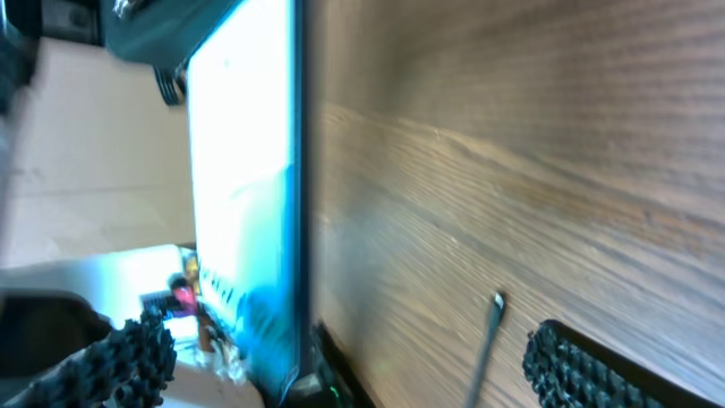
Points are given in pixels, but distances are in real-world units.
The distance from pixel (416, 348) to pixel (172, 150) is 72.2 cm.
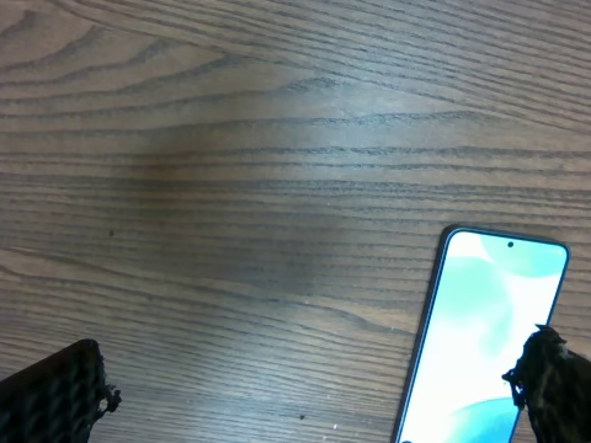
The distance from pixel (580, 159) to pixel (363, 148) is 12.6 cm.
